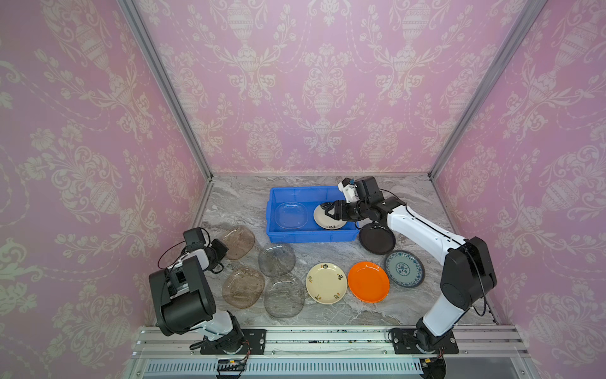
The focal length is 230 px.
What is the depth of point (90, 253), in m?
0.605
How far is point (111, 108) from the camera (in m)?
0.668
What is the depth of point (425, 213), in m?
1.082
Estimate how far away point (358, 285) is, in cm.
86.4
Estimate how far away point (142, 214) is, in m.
0.789
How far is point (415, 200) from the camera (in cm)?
112.8
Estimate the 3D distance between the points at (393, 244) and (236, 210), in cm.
70.5
